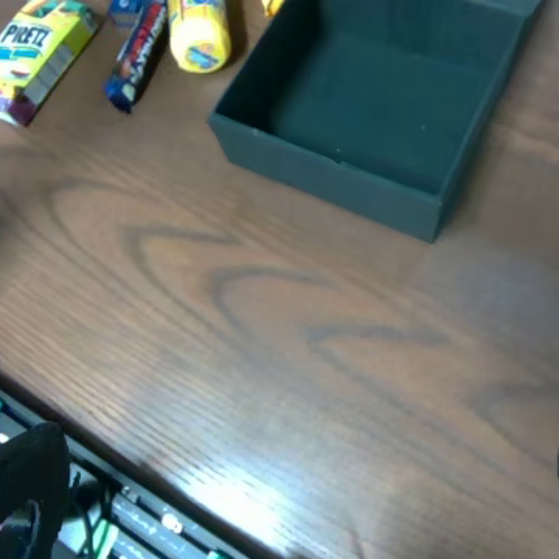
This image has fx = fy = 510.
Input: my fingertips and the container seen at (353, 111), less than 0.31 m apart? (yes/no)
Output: no
